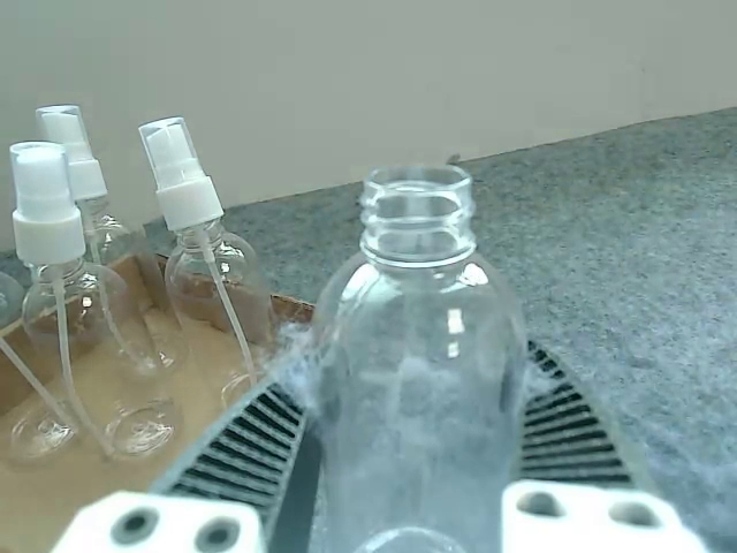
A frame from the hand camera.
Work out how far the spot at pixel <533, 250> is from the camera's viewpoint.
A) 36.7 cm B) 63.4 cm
A
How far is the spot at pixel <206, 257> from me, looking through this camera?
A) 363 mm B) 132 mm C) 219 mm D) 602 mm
C
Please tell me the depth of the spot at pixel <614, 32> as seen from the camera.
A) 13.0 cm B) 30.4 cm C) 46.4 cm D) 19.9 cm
C
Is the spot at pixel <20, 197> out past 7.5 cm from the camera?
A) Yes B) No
A
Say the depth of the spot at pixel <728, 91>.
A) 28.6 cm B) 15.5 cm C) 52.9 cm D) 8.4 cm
C
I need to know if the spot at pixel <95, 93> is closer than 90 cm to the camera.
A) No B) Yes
B
